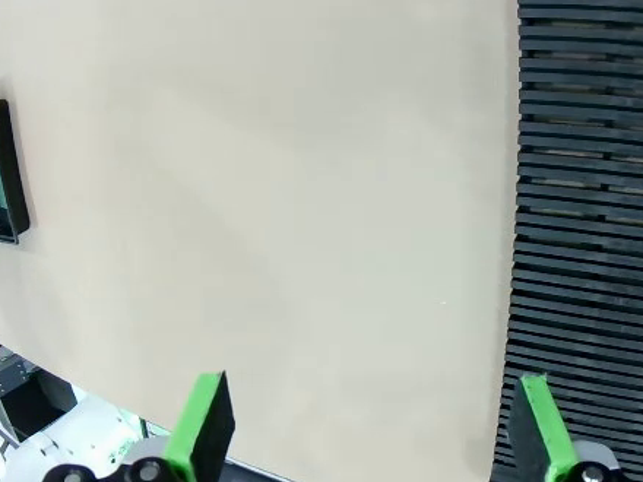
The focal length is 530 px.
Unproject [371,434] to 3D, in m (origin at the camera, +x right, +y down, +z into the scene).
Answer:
(0.039, 0.154, 0.397)

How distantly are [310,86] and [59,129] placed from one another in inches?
12.65

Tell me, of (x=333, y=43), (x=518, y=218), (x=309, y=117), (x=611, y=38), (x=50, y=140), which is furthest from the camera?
(x=50, y=140)

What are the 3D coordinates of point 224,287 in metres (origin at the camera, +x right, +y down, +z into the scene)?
(-0.081, 0.038, 0.430)

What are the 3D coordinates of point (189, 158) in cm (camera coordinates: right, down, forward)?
(-10.5, -6.5, 40.4)

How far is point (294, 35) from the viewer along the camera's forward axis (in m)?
0.319

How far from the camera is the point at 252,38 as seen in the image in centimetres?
33.6

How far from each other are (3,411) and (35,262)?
1690 millimetres

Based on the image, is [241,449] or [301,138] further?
[241,449]

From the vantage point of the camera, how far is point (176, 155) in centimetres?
41.1

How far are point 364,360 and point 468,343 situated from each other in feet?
0.276

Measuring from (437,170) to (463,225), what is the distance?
0.036 metres

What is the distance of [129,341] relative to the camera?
54.7 centimetres

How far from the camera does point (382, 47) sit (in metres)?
0.290

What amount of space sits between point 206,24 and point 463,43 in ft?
0.624

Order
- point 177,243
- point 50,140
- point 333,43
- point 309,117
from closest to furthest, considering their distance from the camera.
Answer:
1. point 333,43
2. point 309,117
3. point 177,243
4. point 50,140

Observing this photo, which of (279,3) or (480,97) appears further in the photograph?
(279,3)

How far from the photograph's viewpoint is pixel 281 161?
1.170 feet

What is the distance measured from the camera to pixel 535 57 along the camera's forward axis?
8.99 inches

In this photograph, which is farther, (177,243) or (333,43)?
(177,243)

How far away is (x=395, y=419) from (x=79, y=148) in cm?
39.2

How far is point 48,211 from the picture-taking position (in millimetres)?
560

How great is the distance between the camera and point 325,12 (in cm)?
30.2
